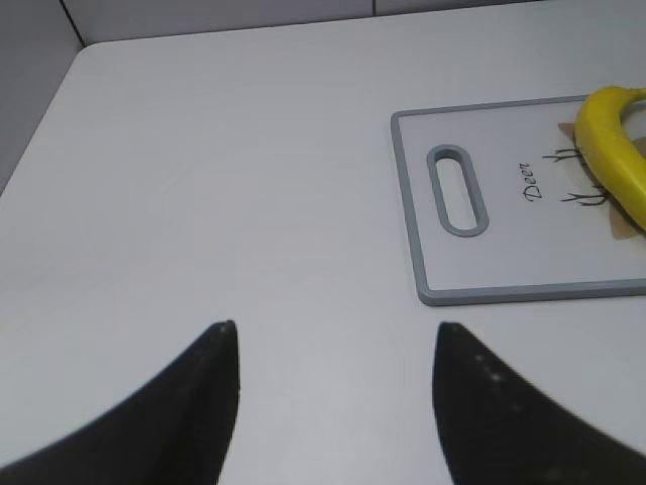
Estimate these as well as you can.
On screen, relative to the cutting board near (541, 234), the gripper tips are lower.
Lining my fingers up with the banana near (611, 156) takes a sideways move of 22.9 centimetres right.
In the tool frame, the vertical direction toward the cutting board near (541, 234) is down.
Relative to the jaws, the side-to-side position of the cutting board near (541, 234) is 17.1 centimetres right.
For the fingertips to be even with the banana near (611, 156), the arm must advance 29.9 centimetres.
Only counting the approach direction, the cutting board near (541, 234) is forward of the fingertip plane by 27.2 centimetres.
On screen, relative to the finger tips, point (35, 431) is lower.
